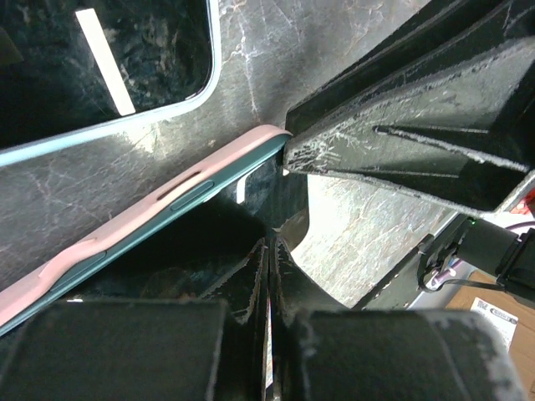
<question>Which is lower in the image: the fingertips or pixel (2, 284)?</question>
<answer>Pixel (2, 284)</answer>
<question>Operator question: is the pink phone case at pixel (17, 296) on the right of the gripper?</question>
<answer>No</answer>
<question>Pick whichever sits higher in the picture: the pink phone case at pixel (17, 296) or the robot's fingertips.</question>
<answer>The robot's fingertips</answer>
